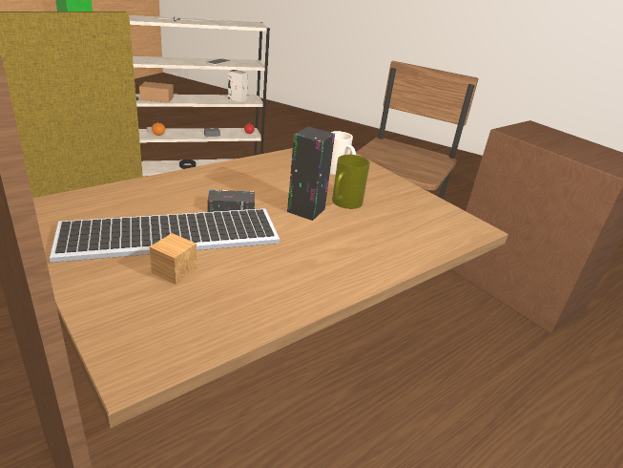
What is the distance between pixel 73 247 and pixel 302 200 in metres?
0.480

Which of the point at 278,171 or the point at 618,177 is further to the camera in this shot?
the point at 618,177

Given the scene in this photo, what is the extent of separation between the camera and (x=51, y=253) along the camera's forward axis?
2.892 ft

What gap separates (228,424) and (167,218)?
80.7 centimetres

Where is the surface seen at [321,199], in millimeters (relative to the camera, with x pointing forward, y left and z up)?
(1120, -24, 81)

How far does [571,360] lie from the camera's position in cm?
193.9

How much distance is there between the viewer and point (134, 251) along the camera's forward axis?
91.9 centimetres

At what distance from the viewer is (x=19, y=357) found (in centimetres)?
165.5

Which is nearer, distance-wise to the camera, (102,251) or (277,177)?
(102,251)

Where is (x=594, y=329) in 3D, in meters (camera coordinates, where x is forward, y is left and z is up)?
(2.123, -1.223, -0.409)

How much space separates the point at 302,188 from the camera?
1.083 meters

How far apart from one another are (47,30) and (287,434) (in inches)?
70.89

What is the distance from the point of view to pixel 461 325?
2.051 metres

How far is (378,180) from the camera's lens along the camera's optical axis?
1339mm

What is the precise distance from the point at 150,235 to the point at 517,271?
5.488ft

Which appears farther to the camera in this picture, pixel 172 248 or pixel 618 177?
pixel 618 177

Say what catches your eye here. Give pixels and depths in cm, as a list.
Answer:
- keyboard (155,227): 98.6 cm
- box (310,172): 105.6 cm
- cube (173,258): 83.7 cm
- mug (350,180): 113.9 cm

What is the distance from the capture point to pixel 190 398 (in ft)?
5.214
